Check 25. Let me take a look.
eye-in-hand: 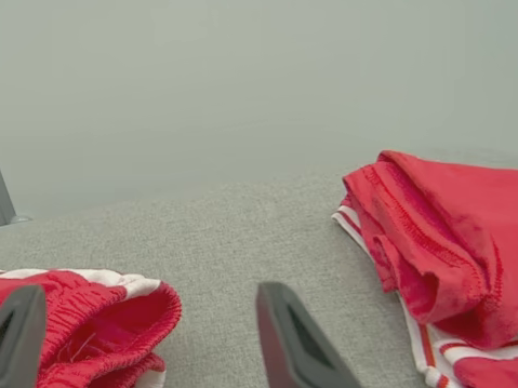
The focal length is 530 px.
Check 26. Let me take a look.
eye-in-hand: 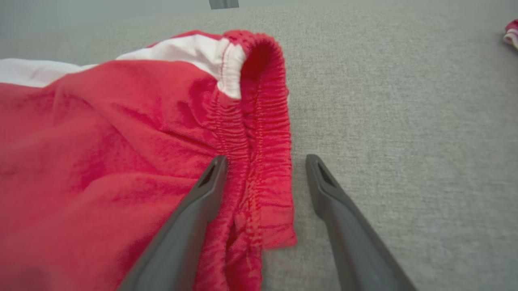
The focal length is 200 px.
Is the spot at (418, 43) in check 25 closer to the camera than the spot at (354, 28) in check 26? no
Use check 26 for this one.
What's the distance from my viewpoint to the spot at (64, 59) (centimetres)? 20.5
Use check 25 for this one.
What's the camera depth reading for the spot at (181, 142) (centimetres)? 72.5
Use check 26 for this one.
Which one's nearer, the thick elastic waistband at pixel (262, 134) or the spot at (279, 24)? thick elastic waistband at pixel (262, 134)
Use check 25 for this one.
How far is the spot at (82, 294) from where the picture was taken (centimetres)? 19.5
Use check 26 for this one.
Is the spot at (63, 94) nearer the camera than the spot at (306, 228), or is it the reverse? spot at (306, 228)
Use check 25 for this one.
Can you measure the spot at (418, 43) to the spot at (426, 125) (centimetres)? 11.1
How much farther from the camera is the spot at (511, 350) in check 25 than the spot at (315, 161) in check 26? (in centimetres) 14.1
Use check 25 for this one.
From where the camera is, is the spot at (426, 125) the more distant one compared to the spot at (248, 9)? yes
